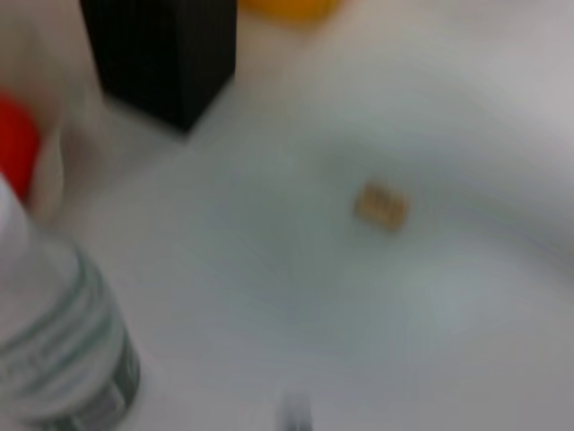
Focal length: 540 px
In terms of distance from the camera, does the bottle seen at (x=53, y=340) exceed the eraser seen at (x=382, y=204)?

No.

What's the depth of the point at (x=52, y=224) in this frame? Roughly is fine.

34 centimetres.

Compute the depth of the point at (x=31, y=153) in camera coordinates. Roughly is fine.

32 centimetres.

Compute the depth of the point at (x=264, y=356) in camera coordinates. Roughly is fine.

31 centimetres.

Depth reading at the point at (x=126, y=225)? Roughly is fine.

34 centimetres.

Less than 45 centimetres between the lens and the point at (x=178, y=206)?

Yes.

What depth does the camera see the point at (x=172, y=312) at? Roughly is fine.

31 centimetres.

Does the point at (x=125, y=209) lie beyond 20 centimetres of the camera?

Yes.

